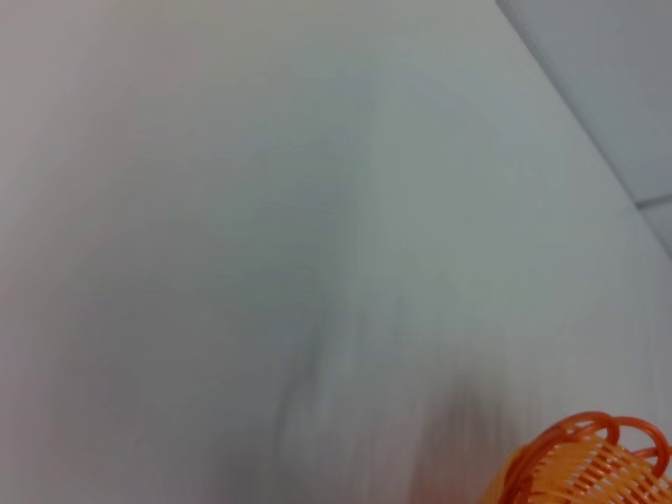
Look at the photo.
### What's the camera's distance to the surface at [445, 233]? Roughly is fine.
around 0.29 m

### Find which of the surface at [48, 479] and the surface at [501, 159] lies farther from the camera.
the surface at [501, 159]

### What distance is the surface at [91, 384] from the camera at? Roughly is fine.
around 0.14 m

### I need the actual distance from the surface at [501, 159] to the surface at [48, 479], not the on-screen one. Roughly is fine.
around 0.30 m

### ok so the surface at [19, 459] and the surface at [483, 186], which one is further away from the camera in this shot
the surface at [483, 186]

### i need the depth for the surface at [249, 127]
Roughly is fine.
around 0.21 m

